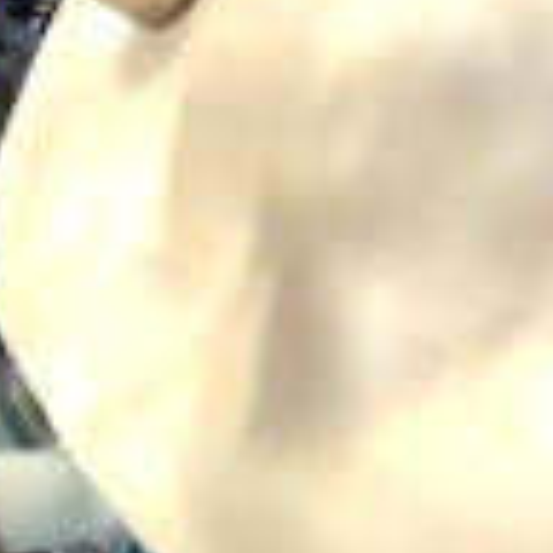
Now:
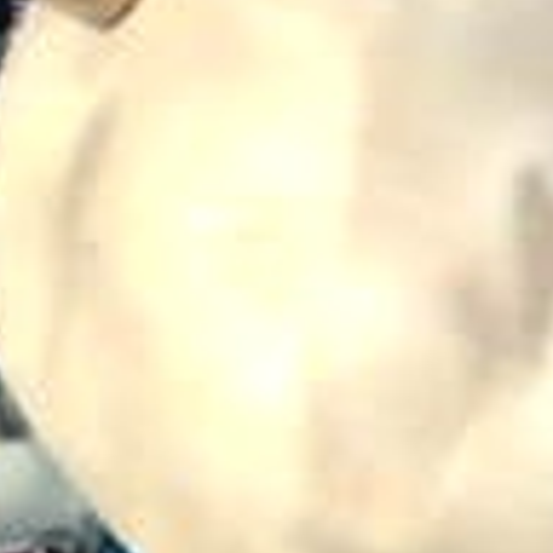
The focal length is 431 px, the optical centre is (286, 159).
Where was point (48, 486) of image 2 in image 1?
[73, 494]
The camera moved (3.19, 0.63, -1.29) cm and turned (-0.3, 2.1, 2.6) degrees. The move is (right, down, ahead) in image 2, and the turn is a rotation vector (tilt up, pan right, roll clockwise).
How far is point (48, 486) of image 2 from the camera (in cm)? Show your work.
In image 1: (73, 494)
Lens distortion: too large to triangulate
Depth ≈ 28.8 cm
